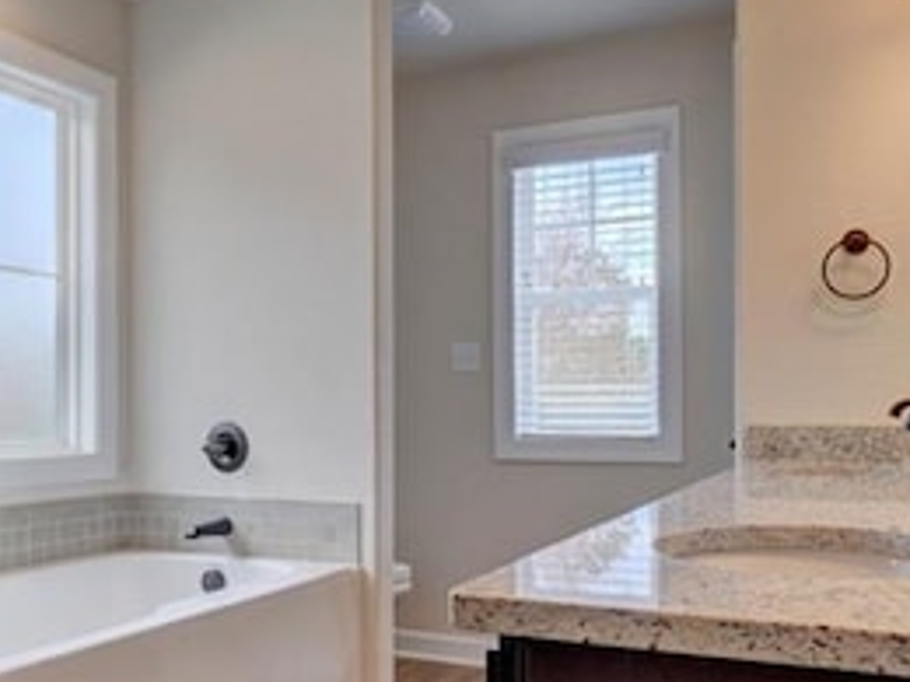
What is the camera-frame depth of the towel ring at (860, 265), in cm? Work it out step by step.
Edge pixels: (818, 265), (894, 265)
True span parallel to the image plane: about 20.4 cm
Span in pixels = 894 - 818 = 76 px
Focal length: about 910 px
Depth = focal length * true span / span in pixels = 910 * 20.4 / 76 = 244.3 cm
